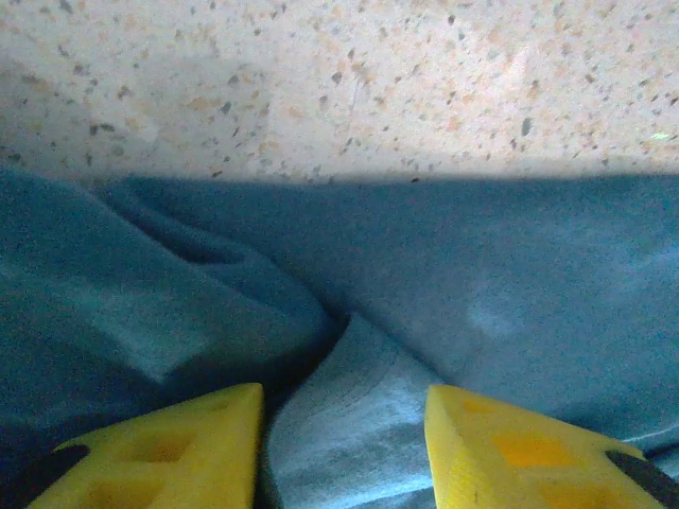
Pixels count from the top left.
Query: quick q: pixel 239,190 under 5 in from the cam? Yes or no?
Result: yes
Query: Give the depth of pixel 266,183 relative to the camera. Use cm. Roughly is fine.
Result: 11 cm
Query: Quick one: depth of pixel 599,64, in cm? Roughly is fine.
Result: 13 cm
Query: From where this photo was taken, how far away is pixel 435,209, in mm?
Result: 127 mm
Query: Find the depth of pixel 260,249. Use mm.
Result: 108 mm
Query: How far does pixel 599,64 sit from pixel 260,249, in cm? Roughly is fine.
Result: 12 cm
